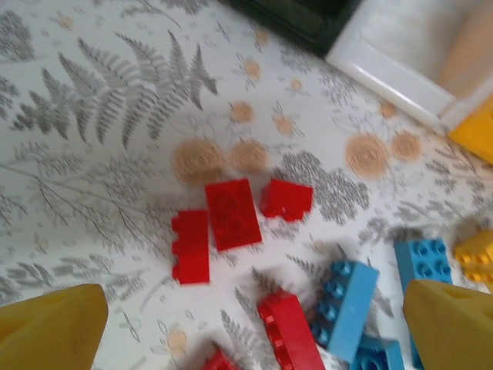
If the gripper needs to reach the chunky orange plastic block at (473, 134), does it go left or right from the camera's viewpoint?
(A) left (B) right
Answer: (B)
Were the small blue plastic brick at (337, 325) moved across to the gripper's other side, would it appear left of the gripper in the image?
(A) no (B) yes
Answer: (B)
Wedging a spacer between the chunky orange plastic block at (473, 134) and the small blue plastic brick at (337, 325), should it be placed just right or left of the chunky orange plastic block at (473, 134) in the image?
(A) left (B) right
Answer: (A)
